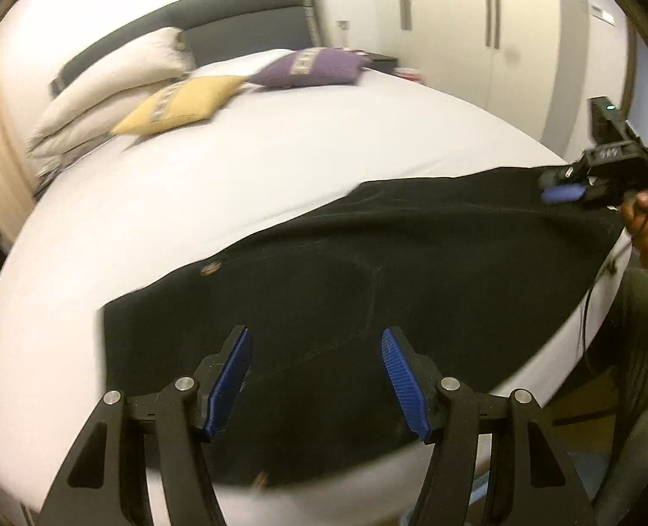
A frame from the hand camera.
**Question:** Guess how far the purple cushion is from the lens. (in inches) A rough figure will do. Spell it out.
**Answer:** thirty inches

